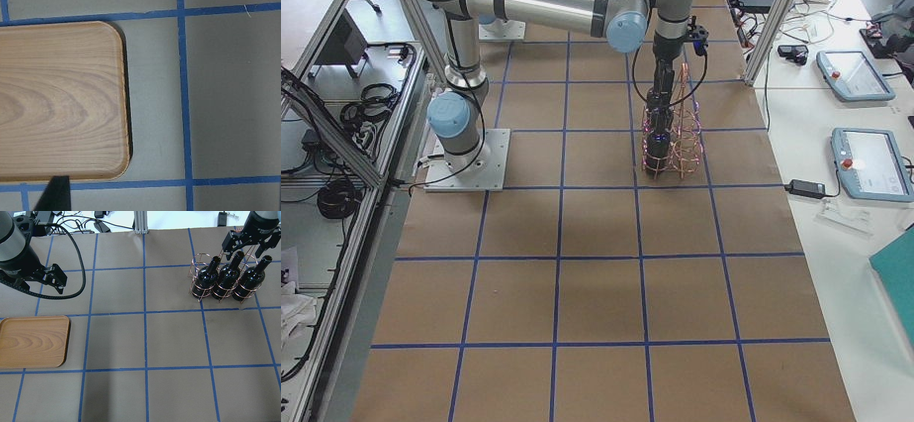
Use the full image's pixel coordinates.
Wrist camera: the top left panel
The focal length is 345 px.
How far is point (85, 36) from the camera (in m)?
0.479
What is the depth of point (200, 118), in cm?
48.6
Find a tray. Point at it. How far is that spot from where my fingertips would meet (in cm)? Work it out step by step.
Where the fingertips would meet: pixel (172, 183), depth ≈ 16.0 cm
Tray: pixel (18, 99), depth ≈ 49.5 cm
Forward = object depth − fingertip depth = 49.5 − 16.0 = 33.5 cm
Right of the fingertips ≈ -19.6 cm
Down from the fingertips ≈ 0.0 cm
Distance = √(forward² + right² + down²) = √(33.5² + (-19.6)² + 0.0²) = 38.8 cm
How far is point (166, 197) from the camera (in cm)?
50.2
